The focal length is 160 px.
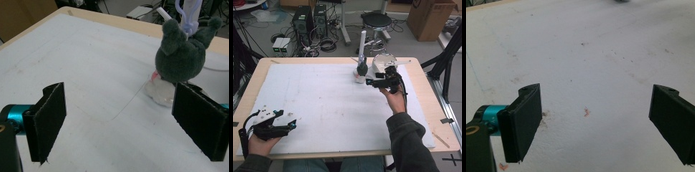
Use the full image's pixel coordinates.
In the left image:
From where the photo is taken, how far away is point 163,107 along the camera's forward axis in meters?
0.25

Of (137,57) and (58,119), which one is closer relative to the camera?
(58,119)

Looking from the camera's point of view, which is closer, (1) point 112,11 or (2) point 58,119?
(2) point 58,119

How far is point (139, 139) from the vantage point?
227 millimetres

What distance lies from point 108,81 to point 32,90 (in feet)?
0.56

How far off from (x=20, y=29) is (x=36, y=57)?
1.55m

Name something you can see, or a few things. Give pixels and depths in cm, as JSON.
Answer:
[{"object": "dark grey plush toy", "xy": [181, 60], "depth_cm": 19.4}]

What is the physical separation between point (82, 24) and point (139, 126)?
1.242ft

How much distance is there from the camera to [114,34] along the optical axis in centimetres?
41.2

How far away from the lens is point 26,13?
5.166 feet

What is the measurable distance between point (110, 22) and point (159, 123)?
1.188 feet

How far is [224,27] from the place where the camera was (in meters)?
1.37

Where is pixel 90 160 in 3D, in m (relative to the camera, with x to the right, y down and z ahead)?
(-0.034, 0.105, 0.217)

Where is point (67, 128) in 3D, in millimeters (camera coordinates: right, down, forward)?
(-79, 70, 256)

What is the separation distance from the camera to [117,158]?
21.4 centimetres

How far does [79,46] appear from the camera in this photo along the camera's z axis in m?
0.41

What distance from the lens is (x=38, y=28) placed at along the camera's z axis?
53.1 centimetres
